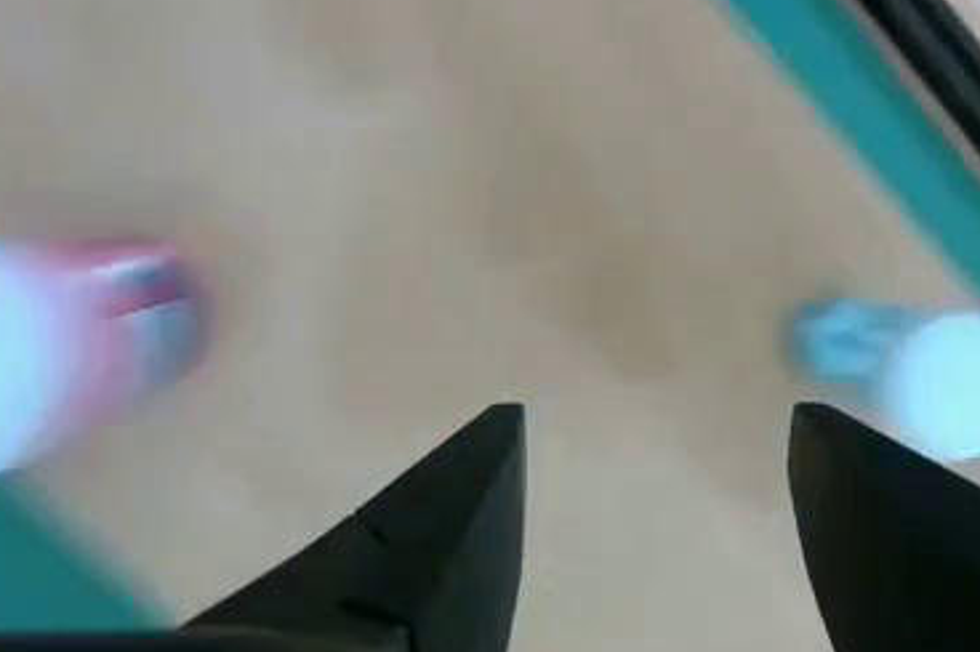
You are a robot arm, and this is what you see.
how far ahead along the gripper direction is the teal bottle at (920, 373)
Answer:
1.8 inches
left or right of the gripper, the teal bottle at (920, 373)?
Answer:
right
